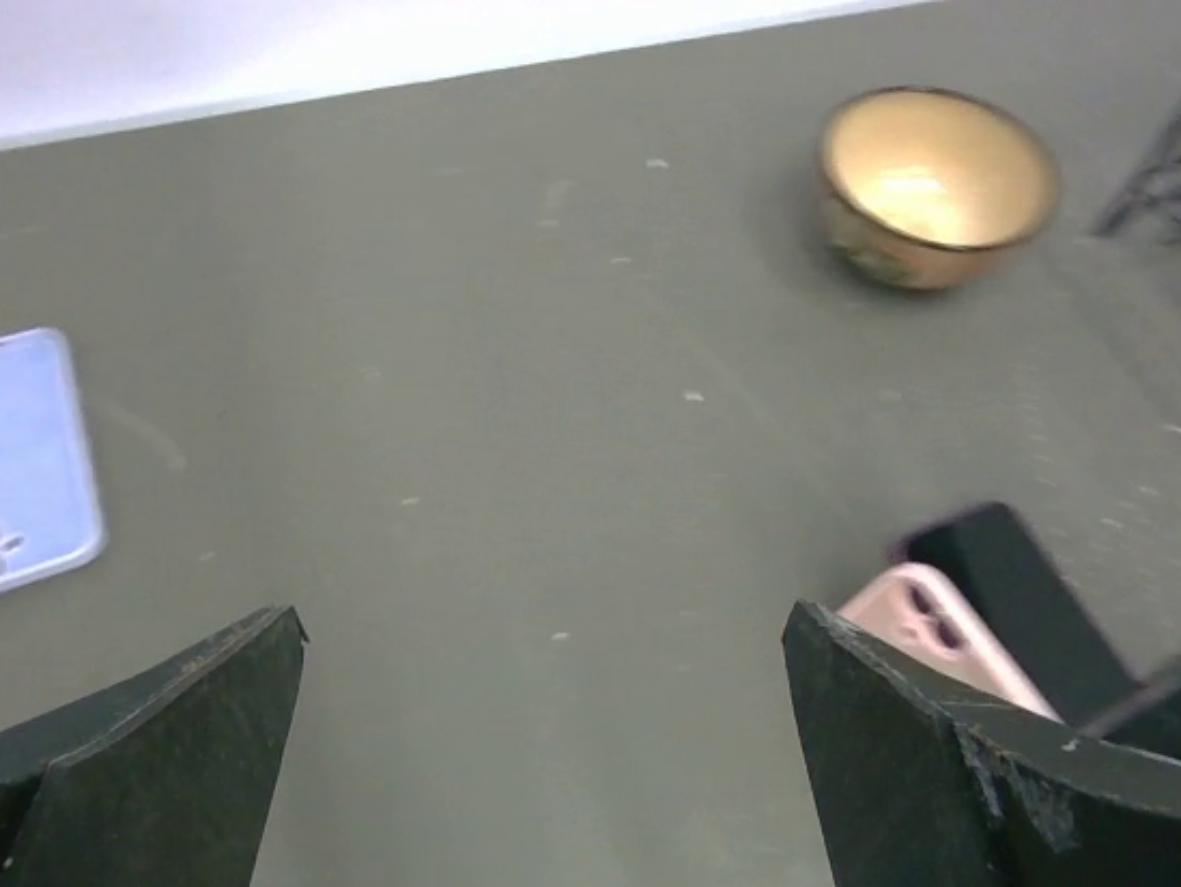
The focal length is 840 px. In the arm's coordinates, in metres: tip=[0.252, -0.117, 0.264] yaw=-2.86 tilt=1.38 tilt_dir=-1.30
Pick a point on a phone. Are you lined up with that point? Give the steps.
Phone: pixel (9, 485)
Going straight down, the gripper lands at: (526, 840)
Error right in the image: about -0.272 m
Error up in the image: about 0.171 m
Image right, in the arm's axes = (cos(yaw), sin(yaw)) = (cos(-2.86), sin(-2.86)) = (-0.961, -0.278)
Image up, in the arm's axes = (-sin(yaw), cos(yaw)) = (0.278, -0.961)
Move = error right * image right + error up * image up = -0.272 * (-0.961, -0.278) + 0.171 * (0.278, -0.961) = (0.309, -0.089) m
Target = tip + move = (0.252, -0.117) + (0.309, -0.089) = (0.561, -0.206) m
Distance to move = sqrt(0.309^2 + (-0.089)^2) = 0.322 m
Lined up (within 0.02 m)? 0.322 >= 0.02, so no
